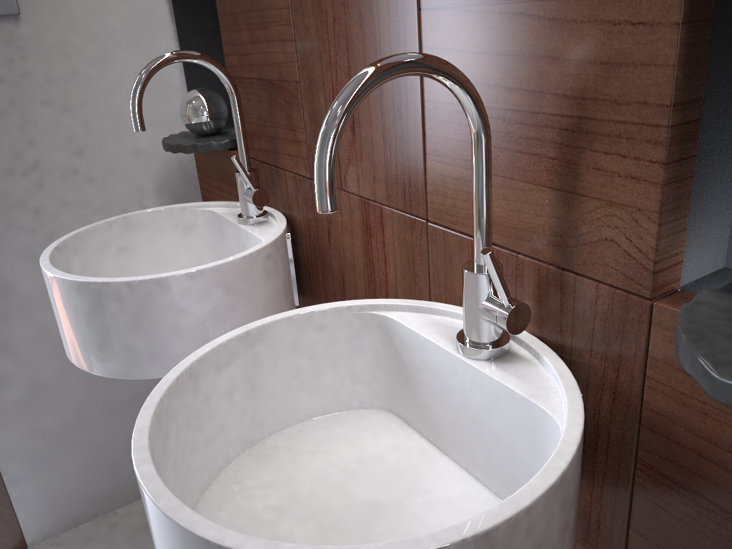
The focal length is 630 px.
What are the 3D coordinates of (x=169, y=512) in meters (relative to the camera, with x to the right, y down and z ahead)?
(-0.15, 0.18, 0.47)

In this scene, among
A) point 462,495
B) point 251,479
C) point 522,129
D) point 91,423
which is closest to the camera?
point 522,129

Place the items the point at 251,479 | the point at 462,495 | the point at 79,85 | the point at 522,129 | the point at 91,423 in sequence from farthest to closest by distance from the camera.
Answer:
1. the point at 91,423
2. the point at 79,85
3. the point at 251,479
4. the point at 462,495
5. the point at 522,129

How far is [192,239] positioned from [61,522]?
907 mm

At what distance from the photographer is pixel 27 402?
1.52 meters

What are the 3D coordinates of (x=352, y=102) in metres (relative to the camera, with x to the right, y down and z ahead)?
(-0.01, -0.14, 0.51)

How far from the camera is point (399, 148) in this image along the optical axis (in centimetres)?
81

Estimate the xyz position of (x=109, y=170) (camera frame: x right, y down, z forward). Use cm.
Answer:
(-60, -24, 147)

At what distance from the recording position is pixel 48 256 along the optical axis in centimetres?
105

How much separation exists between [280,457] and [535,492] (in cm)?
38

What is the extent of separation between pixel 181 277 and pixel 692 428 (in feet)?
2.25

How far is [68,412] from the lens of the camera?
62.3 inches

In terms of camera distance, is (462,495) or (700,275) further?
(462,495)

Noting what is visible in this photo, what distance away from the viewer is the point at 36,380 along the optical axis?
1.52 meters

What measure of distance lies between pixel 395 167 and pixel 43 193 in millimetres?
959

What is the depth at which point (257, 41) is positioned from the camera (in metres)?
1.08

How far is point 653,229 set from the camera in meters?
0.52

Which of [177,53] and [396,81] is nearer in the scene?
[396,81]

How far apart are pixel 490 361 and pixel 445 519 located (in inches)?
6.6

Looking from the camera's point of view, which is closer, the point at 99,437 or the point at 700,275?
the point at 700,275

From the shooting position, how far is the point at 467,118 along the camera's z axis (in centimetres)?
59

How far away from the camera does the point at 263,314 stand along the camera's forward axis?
1.04m

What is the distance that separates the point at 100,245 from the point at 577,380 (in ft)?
3.08
